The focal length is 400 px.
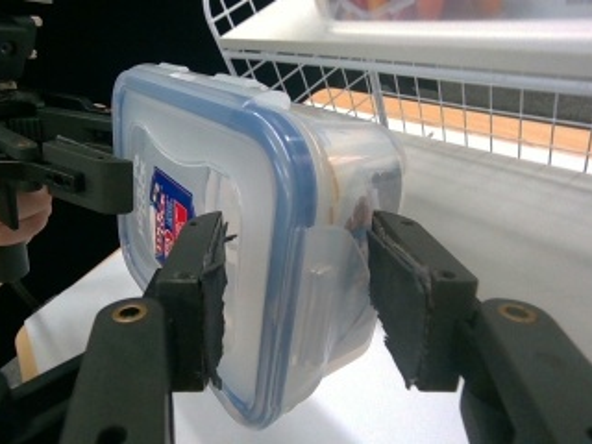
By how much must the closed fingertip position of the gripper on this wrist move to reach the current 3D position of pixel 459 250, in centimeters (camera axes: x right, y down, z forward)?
(12.9, 1.6, 21.6)

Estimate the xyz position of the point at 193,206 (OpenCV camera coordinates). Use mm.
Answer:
(-35, -5, 132)

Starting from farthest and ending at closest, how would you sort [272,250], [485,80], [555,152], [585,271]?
[555,152]
[585,271]
[485,80]
[272,250]

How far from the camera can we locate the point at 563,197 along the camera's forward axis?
0.332 meters

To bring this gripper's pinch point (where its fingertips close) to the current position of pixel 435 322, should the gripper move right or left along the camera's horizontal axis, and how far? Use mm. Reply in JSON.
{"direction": "right", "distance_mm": 25}

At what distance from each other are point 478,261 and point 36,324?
0.487 metres

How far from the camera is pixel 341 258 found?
96 mm

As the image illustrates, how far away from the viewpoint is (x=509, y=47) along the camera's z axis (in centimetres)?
16.0

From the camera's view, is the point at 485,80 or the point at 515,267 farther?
the point at 515,267

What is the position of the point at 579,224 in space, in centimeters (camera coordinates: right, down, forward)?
(20.7, 0.2, 31.0)

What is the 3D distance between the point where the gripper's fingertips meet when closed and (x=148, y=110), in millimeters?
89

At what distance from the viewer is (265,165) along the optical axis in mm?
87

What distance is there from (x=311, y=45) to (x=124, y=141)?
0.404 ft

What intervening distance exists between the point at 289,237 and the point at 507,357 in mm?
44

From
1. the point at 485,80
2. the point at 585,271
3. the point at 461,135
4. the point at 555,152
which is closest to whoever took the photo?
the point at 485,80

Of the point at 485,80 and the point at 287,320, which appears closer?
the point at 287,320

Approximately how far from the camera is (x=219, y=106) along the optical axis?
0.329ft

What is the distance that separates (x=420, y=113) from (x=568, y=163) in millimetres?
171

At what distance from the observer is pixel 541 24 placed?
15.5cm

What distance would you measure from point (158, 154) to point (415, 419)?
0.754 ft

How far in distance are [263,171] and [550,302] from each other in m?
0.264

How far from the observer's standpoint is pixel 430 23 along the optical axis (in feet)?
0.617

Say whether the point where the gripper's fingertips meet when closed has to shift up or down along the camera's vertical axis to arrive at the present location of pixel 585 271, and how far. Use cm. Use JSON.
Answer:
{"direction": "down", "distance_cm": 2.6}

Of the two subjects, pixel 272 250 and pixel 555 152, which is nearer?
pixel 272 250

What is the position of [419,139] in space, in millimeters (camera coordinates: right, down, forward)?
(131, -89, 444)

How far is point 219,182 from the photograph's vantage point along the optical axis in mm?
107

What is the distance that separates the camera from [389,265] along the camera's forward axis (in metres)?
0.087
